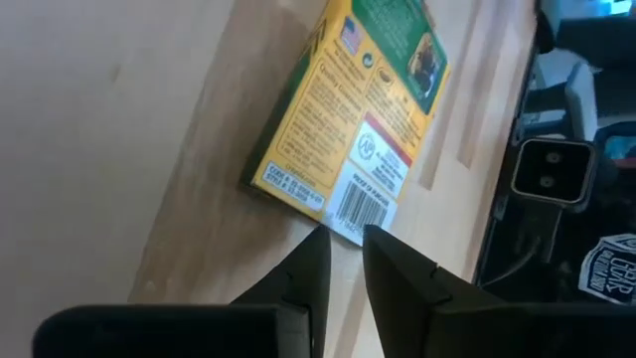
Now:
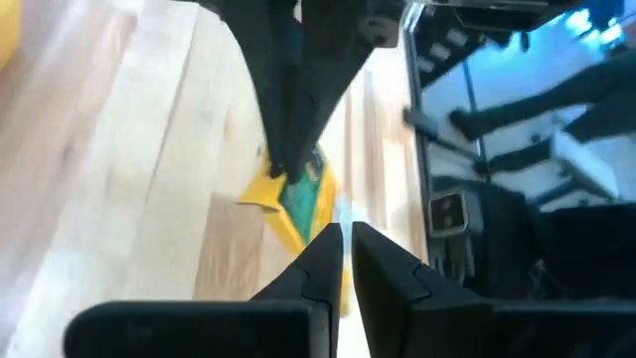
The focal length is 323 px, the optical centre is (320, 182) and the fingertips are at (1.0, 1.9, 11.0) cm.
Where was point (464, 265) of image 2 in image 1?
[539, 242]
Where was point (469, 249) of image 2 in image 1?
[558, 226]
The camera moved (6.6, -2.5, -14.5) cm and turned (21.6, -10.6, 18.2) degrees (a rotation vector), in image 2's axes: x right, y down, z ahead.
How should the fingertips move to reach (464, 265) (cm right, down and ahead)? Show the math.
Match in image 1: (539, 242)
Lens distortion: small
With the camera's turn undone = (539, 242) rotated by (-21.6, 10.6, -18.2) degrees = (709, 295)
Disparity in x = 709 − 464 = 245 px
Pixels from centre = 709 − 320 = 389 px
Depth = (focal length × move right − pixels from centre × move ahead) / disparity = (323 × 6.6 − 389 × (-14.5)) / 245 = (2131.8 − (-5640.5)) / 245 = 7772.3 / 245 = 31.7 cm
Right of the camera ≈ 14.3 cm
Down from the camera ≈ 8.2 cm
Offset = (right, down, depth) − fingertips = (14.3, 8.2, 31.7) − (1.0, 1.9, 11.0) = (13.3, 6.3, 20.7) cm
Between the fingers? no
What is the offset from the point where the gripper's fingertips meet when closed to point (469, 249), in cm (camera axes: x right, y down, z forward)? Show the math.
Match in image 1: (558, 226)
Lens distortion: small
With the camera's turn undone = (558, 226) rotated by (-21.6, 10.6, -18.2) degrees = (721, 267)
Disparity in x = 721 − 469 = 252 px
Pixels from centre = 721 − 320 = 401 px
Depth = (focal length × move right − pixels from centre × move ahead) / disparity = (323 × 6.6 − 401 × (-14.5)) / 252 = (2131.8 − (-5814.5)) / 252 = 7946.3 / 252 = 31.5 cm
Right of the camera ≈ 14.7 cm
Down from the camera ≈ 6.6 cm
Offset = (right, down, depth) − fingertips = (14.7, 6.6, 31.5) − (1.0, 1.9, 11.0) = (13.7, 4.7, 20.5) cm
Between the fingers? no
